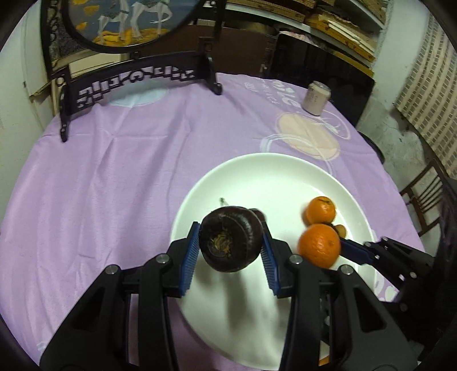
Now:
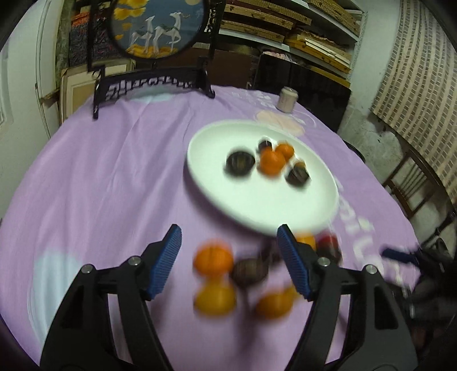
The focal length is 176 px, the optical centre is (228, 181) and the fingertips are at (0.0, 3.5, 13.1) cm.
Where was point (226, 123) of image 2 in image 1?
[240, 156]
